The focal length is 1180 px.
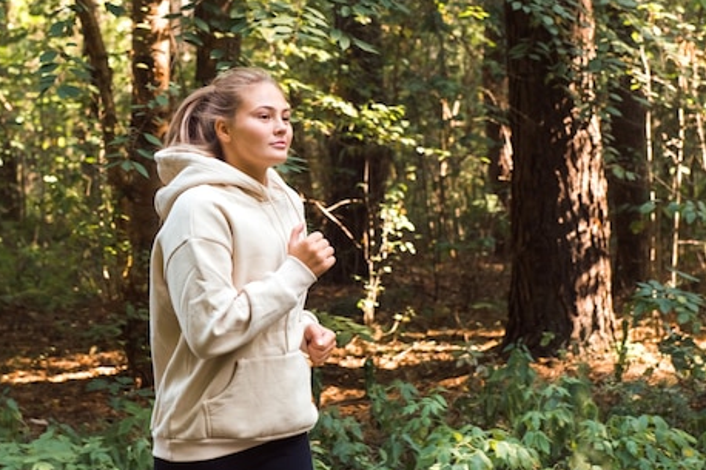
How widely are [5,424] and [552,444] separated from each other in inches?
120

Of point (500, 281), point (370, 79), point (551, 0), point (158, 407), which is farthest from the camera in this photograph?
point (500, 281)

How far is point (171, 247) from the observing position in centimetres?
290

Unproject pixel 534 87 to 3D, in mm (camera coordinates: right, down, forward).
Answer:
(1360, -1112, 8906)

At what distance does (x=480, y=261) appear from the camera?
43.9 feet

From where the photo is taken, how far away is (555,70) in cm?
852

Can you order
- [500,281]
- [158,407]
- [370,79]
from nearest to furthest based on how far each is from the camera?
[158,407] → [370,79] → [500,281]

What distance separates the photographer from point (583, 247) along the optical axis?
9022mm

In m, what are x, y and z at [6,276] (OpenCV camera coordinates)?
(-4.20, 0.51, 14.26)

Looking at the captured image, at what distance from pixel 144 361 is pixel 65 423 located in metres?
0.72

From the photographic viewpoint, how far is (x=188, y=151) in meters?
3.09

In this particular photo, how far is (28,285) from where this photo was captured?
13.9 m

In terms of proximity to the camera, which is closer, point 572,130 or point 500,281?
point 572,130

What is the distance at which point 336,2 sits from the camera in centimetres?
666

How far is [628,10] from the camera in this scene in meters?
8.06

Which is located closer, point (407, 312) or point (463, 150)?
point (407, 312)

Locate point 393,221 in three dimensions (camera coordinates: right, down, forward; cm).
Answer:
(37, -13, 1071)

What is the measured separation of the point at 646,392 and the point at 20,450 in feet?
12.5

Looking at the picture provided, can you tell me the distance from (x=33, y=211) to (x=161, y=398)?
1528 cm

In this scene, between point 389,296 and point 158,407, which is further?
point 389,296

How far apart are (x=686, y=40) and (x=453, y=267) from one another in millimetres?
5471

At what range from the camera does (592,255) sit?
9.07 m

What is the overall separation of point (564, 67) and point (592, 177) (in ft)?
3.28
